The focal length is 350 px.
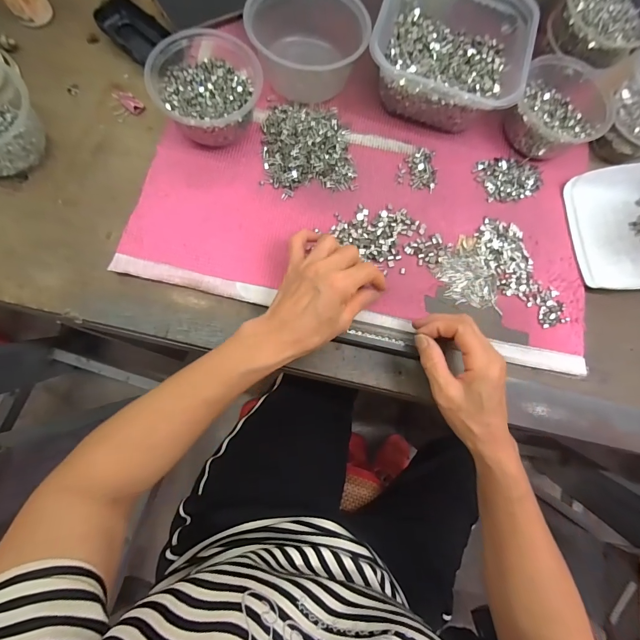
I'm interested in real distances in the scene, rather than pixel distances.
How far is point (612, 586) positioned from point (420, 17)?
75.6 cm

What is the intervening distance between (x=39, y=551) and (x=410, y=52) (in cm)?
61.0

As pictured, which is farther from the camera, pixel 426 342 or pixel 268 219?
pixel 268 219

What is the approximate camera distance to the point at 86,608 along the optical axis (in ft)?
0.66

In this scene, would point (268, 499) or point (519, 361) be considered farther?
point (268, 499)

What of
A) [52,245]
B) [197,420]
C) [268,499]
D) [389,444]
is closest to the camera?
[197,420]

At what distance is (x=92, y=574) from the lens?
217 millimetres

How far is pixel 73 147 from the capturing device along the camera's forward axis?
15.82 inches

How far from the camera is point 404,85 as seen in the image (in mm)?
391

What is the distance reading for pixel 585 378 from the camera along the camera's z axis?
396 mm

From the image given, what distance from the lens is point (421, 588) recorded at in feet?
1.68

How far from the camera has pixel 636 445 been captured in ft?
1.22

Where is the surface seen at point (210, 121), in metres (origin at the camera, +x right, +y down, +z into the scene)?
(-0.116, -0.211, 0.368)

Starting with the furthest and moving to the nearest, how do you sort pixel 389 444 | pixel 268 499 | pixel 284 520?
pixel 389 444, pixel 268 499, pixel 284 520

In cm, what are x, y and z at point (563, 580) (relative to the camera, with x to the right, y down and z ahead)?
(21.5, 23.0, 30.7)

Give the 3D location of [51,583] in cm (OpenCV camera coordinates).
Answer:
(-15.7, 15.4, 20.2)

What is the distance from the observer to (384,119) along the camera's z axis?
0.44 metres

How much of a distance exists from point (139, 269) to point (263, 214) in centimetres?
14.7

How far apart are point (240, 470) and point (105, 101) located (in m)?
0.52

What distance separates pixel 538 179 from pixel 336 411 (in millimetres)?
441

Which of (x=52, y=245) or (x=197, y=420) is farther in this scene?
(x=52, y=245)

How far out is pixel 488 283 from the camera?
1.305ft

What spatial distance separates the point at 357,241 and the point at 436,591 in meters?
0.51
